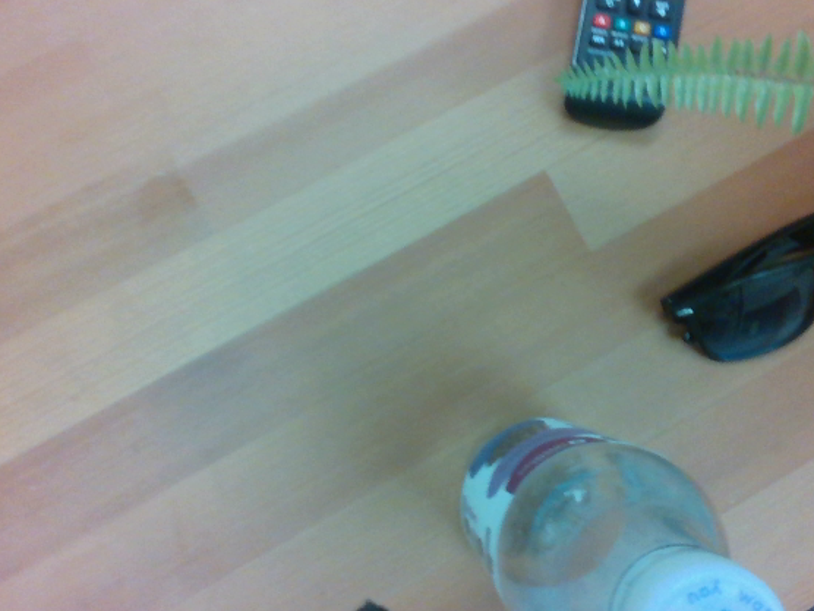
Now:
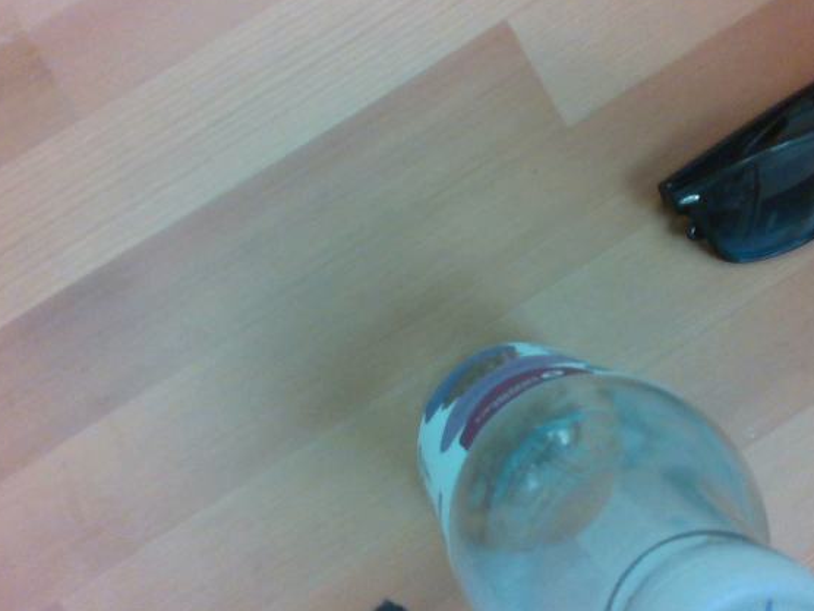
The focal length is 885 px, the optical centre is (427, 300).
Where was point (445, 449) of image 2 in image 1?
[492, 495]
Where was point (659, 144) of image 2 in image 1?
[662, 266]
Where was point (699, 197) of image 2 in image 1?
[692, 311]
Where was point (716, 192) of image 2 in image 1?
[708, 305]
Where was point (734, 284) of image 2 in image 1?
[720, 382]
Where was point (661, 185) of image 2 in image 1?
[662, 299]
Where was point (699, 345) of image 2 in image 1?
[691, 430]
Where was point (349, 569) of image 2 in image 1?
[397, 601]
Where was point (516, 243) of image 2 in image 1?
[544, 340]
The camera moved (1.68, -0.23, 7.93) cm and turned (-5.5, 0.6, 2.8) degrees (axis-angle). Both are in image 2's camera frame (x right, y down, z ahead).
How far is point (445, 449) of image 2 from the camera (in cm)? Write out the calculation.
In image 1: (492, 495)
Lens distortion: small
Without the rotation = (492, 495) rotated by (5.5, -0.6, -2.8) degrees = (489, 404)
Parallax in y = 404 - 449 = -45 px
Pixels from centre = 404 - 300 = 104 px
Depth = (focal length · move down - pixels from centre · move ahead) / parallax = (885 · (-0.23) - 104 · 7.93) / (-45) = (-203.55 - 824.72) / (-45) = -1028.27 / (-45) = 22.9 cm
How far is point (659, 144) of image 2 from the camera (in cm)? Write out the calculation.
In image 1: (662, 266)
Lens distortion: small
Without the rotation = (662, 266) rotated by (5.5, -0.6, -2.8) degrees = (650, 169)
Parallax in y = 169 - 144 = 25 px
Pixels from centre = 169 - 300 = -131 px
Depth = (focal length · move down - pixels from centre · move ahead) / parallax = (885 · (-0.23) - (-131) · 7.93) / 25 = (-203.55 - (-1038.83)) / 25 = 835.28 / 25 = 33.4 cm
